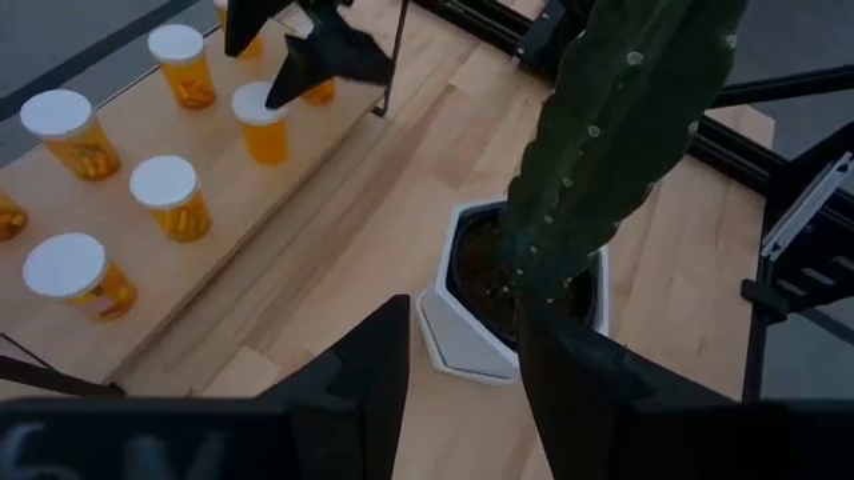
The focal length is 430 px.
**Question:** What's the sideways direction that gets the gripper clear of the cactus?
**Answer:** left

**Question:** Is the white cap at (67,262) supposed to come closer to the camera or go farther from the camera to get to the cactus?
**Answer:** closer

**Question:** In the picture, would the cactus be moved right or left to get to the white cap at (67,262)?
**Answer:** left

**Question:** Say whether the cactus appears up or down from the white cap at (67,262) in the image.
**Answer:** up

